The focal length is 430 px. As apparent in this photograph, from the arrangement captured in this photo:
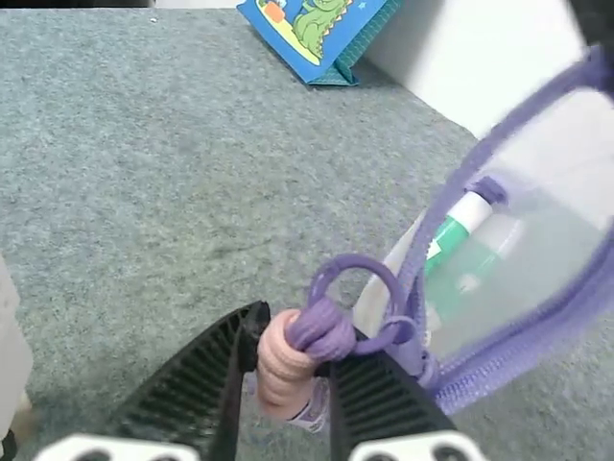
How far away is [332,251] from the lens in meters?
0.334

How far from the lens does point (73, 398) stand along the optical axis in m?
0.218

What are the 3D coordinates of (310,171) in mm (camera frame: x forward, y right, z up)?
(399, -6, 55)

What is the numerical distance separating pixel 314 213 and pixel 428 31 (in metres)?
0.316

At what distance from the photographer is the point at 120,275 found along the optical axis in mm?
275

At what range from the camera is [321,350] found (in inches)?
3.92

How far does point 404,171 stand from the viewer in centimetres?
43.6

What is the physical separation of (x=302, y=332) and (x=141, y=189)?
0.273 metres

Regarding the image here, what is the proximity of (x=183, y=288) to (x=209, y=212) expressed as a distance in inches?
2.93

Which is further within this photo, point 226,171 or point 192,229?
point 226,171

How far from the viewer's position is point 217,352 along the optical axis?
10.1 cm

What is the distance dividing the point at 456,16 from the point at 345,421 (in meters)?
0.524

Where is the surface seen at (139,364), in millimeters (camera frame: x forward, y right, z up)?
(238, -97, -73)

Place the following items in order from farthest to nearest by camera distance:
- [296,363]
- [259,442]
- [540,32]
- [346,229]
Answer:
1. [540,32]
2. [346,229]
3. [259,442]
4. [296,363]

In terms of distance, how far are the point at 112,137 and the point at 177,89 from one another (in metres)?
0.106

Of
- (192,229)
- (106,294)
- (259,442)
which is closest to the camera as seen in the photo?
(259,442)

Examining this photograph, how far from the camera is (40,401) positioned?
0.701 feet

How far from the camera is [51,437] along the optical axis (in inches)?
8.03

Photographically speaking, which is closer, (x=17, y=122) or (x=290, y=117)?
(x=17, y=122)

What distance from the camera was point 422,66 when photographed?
1.799 feet

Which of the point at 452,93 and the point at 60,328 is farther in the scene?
the point at 452,93

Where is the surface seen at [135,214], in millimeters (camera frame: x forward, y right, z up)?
(315, -131, 12)

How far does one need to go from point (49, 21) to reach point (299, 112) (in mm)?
304
